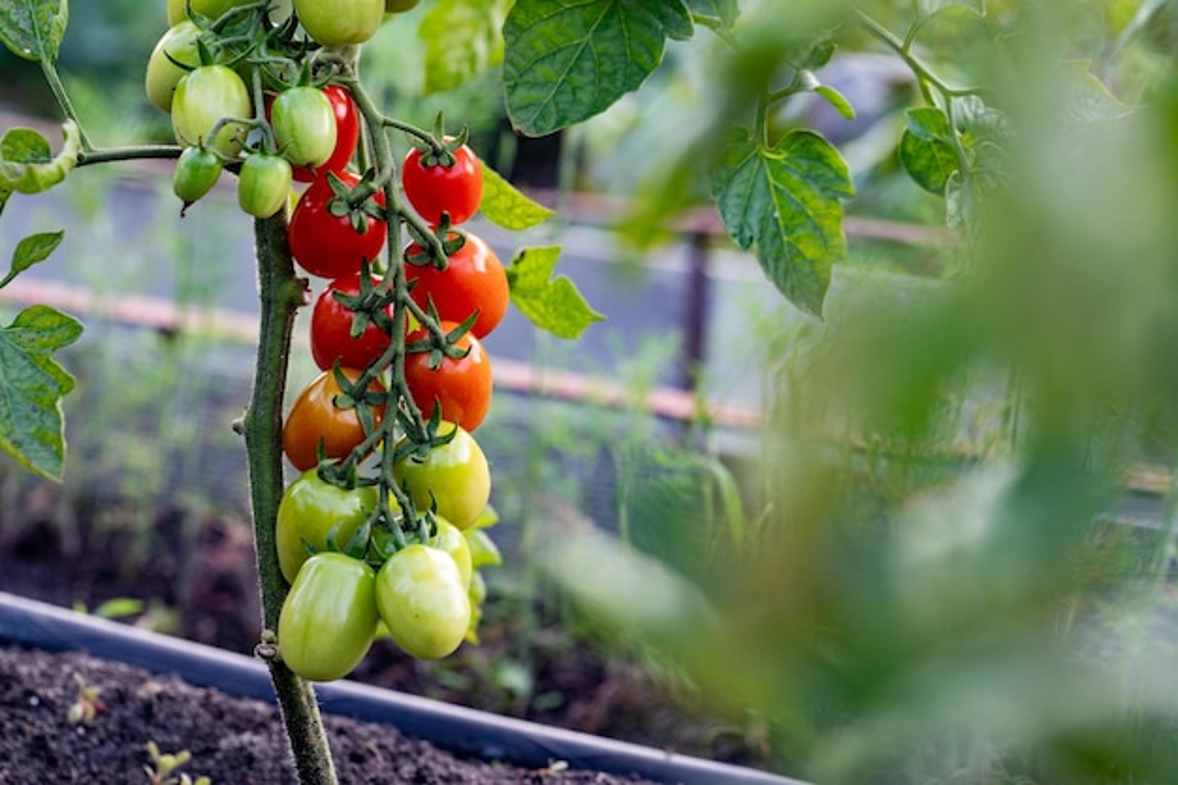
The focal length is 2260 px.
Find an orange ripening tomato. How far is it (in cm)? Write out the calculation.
Location: (326, 422)
Endpoints: (286, 458), (377, 381)
Apparent size = √((377 − 286)² + (458 − 381)²) = 119 px
True size ≈ 4.5 cm
Distance = focal length × true size ÷ apparent size = 2260 × 4.5 ÷ 119 = 85.5 cm
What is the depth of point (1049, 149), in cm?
41.9
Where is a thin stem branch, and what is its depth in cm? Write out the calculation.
Location: (128, 153)
Endpoints: (78, 157), (183, 151)
Apparent size = √((183 − 78)² + (157 − 151)²) = 105 px
True size ≈ 3.9 cm
Distance = focal length × true size ÷ apparent size = 2260 × 3.9 ÷ 105 = 83.9 cm
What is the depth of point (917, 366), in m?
0.424
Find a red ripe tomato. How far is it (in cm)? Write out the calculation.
Location: (332, 232)
Endpoints: (311, 183), (352, 273)
Apparent size = √((352 − 311)² + (273 − 183)²) = 99 px
True size ≈ 3.7 cm
Distance = focal length × true size ÷ apparent size = 2260 × 3.7 ÷ 99 = 84.5 cm
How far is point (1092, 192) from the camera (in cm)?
41.7
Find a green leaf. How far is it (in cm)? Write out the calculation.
Location: (787, 209)
Endpoints: (746, 134), (821, 313)
Apparent size = √((821 − 746)² + (313 − 134)²) = 194 px
True size ≈ 7.6 cm
Distance = focal length × true size ÷ apparent size = 2260 × 7.6 ÷ 194 = 88.5 cm
